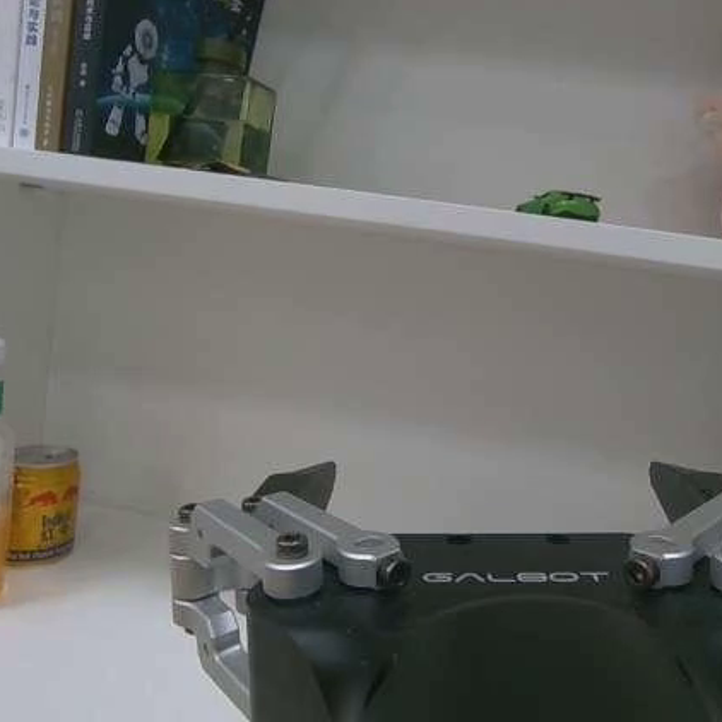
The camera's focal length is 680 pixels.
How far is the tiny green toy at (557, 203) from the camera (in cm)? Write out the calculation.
True size ≈ 5.3 cm
Edge pixels: (528, 200), (600, 209)
Size in the image = √((600 - 528)² + (209 - 200)²) = 73 px
Distance = focal length × true size / size in the image = 680 × 5.3 / 73 = 49.4 cm
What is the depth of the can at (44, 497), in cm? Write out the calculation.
True size ≈ 9.7 cm
Edge pixels: (41, 560), (48, 445)
Size in the image = √((48 - 41)² + (560 - 445)²) = 115 px
Distance = focal length × true size / size in the image = 680 × 9.7 / 115 = 57.4 cm
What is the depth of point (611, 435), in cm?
64.6
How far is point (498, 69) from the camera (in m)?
0.635
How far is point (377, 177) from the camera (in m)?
0.656
